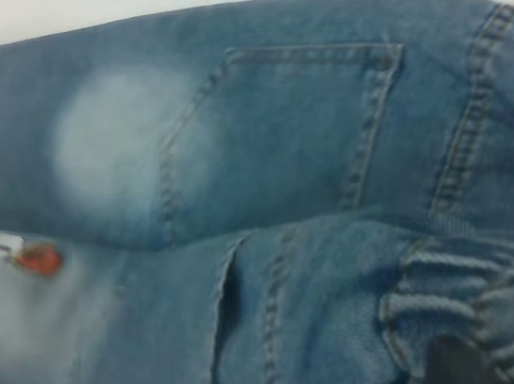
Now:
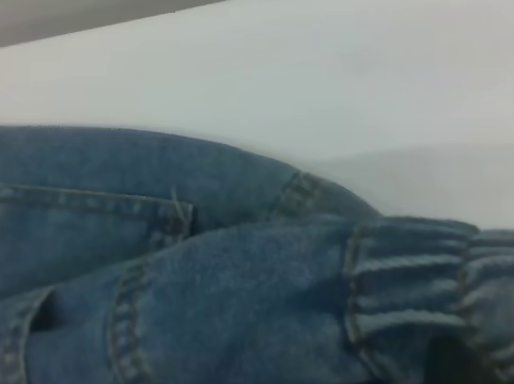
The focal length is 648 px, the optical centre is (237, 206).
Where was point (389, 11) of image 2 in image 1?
out of view
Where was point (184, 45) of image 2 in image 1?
out of view
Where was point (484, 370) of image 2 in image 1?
on the gripper
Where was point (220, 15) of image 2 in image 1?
out of view
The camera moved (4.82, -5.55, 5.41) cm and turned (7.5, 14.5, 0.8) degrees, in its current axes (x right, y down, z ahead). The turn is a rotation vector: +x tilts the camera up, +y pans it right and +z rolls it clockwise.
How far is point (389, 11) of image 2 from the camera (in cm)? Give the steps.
In image 1: out of view, so can't triangulate
Estimated depth: about 24.4 cm
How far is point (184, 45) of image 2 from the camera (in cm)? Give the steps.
In image 1: out of view, so can't triangulate
Estimated depth: about 28.0 cm
